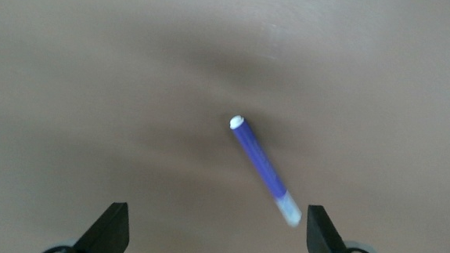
Do you know how far the fingertips are from the purple pen at (290, 211)?
[A] 0.09 m
[B] 0.19 m
B
